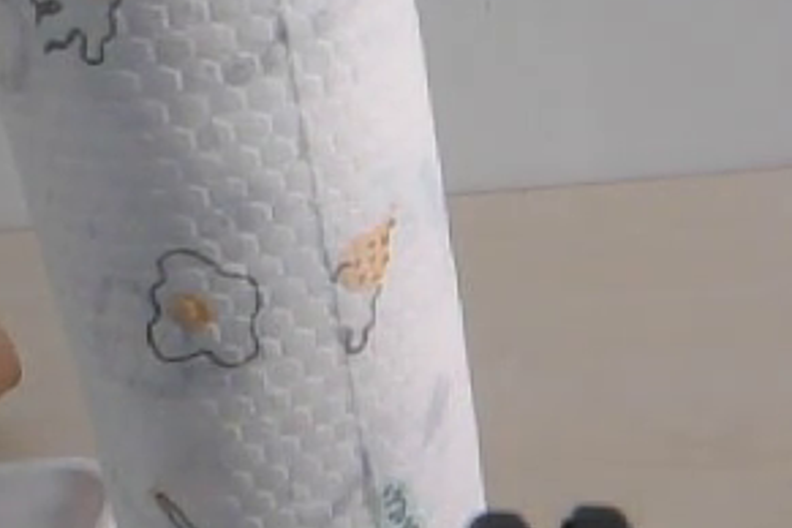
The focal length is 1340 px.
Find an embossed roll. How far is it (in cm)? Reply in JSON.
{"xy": [194, 4], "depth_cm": 22.2}
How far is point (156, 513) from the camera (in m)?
0.271
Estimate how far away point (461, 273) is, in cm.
63.1
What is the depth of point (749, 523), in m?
0.448
